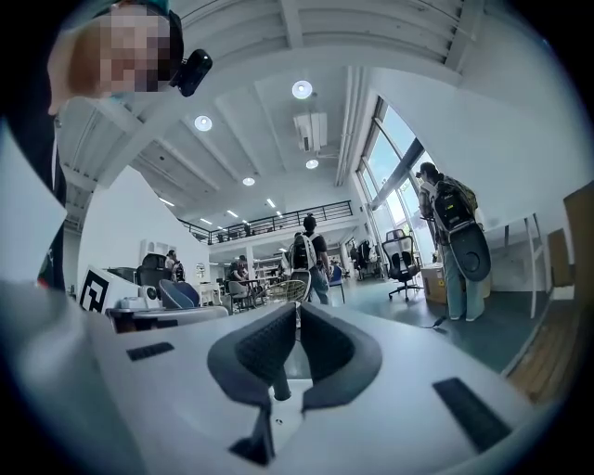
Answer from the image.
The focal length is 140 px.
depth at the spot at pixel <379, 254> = 383 cm
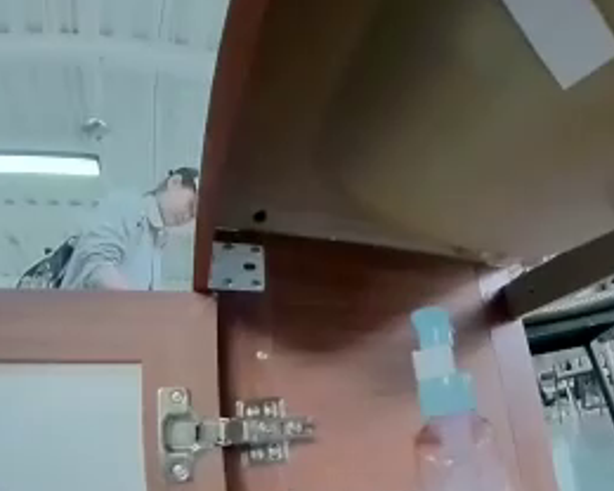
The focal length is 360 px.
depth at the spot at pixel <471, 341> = 37 cm
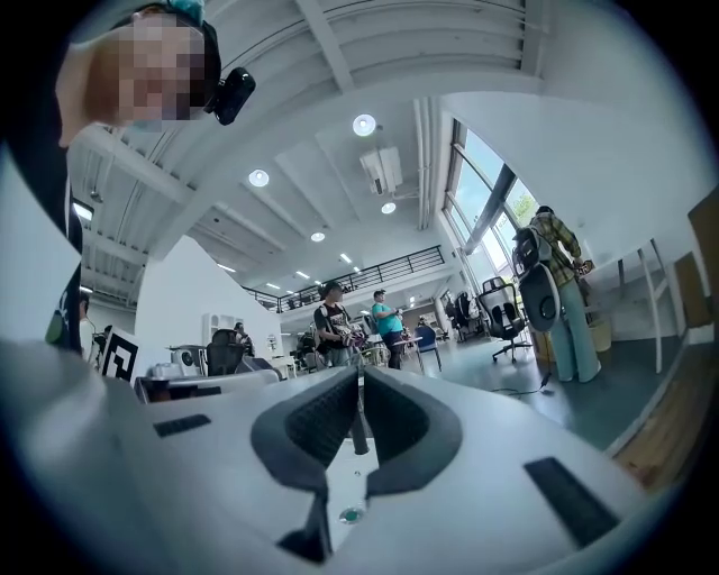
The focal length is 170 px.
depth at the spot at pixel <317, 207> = 581 cm
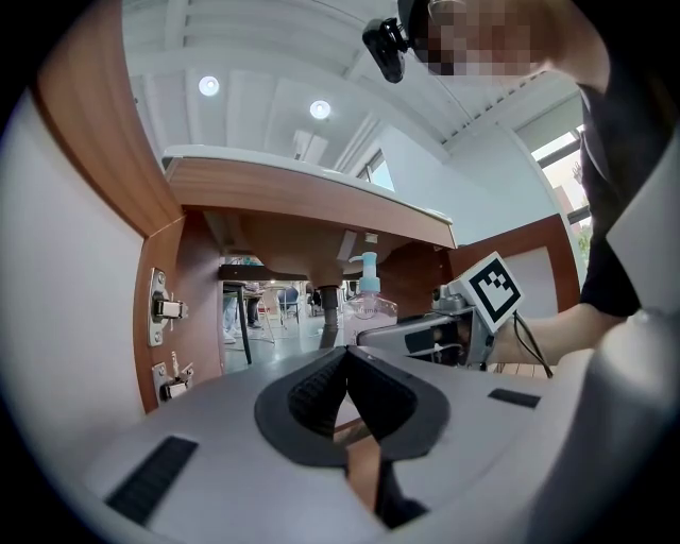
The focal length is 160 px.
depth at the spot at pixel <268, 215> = 18 cm
